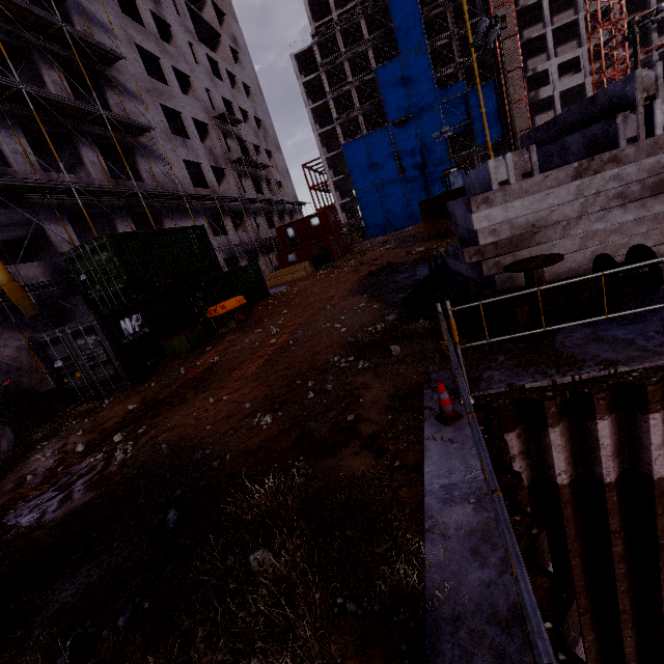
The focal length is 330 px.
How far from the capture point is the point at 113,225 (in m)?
19.5

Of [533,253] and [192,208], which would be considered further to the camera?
[192,208]

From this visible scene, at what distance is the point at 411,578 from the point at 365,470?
124 centimetres

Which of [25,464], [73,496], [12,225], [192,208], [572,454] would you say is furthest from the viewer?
[192,208]

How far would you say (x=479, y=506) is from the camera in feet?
9.45

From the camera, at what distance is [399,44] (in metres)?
49.4

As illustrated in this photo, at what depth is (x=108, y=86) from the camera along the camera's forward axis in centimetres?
2061

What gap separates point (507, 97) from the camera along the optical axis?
20.8 m

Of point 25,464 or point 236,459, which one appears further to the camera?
point 25,464

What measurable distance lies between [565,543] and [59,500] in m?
7.81

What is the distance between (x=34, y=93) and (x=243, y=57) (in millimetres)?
38940

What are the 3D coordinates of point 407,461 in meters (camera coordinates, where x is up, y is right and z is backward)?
(-1.45, 0.85, -3.73)

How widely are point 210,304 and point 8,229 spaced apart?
1181cm

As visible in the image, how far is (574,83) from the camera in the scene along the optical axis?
159 feet

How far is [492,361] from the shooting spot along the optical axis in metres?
5.12

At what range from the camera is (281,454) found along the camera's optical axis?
4.58 meters

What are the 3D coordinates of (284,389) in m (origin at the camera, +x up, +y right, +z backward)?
(-1.17, -0.96, -6.77)

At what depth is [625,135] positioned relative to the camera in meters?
5.41

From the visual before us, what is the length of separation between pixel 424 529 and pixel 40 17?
2568cm

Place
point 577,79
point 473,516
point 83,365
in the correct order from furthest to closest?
point 577,79 → point 83,365 → point 473,516

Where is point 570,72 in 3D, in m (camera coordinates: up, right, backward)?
(39.87, 36.53, -50.94)

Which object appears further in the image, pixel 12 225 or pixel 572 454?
pixel 12 225

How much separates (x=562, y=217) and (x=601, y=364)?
3.08 m
